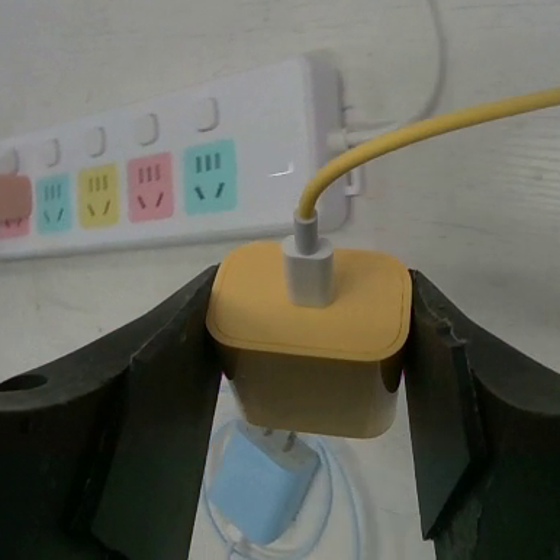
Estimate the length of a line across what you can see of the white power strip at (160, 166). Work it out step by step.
Actual size ≈ 7.9 cm
Edge pixels: (142, 101), (181, 241)
Apparent size = √((181 − 142)² + (241 − 101)²) = 145 px
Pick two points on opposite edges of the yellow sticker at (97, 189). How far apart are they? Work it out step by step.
Actual size ≈ 3.4 cm
Edge pixels: (96, 168), (100, 227)
Apparent size = √((100 − 96)² + (227 − 168)²) = 59 px
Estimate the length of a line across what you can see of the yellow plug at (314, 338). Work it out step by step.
Actual size ≈ 4.1 cm
Edge pixels: (208, 326), (402, 349)
Apparent size = √((402 − 208)² + (349 − 326)²) = 195 px
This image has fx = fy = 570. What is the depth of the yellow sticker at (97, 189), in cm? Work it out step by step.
Depth = focal length × actual size / apparent size = 570 × 3.4 / 59 = 32.8 cm
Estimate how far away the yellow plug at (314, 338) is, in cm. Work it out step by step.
Depth = focal length × actual size / apparent size = 570 × 4.1 / 195 = 12.0 cm
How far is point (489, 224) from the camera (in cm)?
24.0
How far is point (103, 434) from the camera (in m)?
0.068
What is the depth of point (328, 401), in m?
0.129
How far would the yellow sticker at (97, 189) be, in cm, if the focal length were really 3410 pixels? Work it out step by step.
Depth = focal length × actual size / apparent size = 3410 × 3.4 / 59 = 196.5 cm
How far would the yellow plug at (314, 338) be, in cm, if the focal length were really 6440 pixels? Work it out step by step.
Depth = focal length × actual size / apparent size = 6440 × 4.1 / 195 = 135.4 cm
